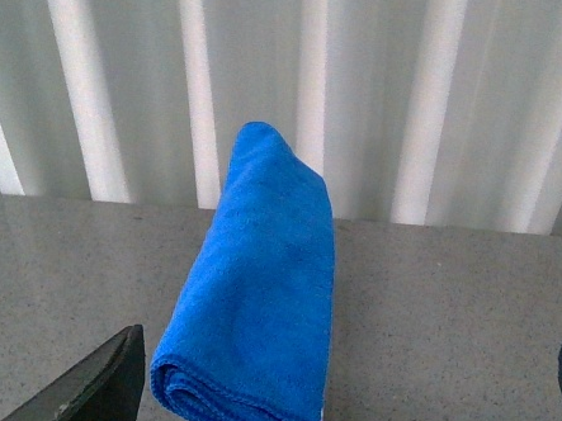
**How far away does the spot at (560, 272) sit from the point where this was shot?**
Roughly 62.4 cm

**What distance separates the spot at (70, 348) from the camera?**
Roughly 48.4 cm

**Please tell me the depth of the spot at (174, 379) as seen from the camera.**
Roughly 27.1 cm

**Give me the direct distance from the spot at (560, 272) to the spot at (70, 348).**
Roughly 57.7 cm

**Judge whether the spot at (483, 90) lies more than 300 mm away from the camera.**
Yes

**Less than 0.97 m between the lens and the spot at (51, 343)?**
Yes

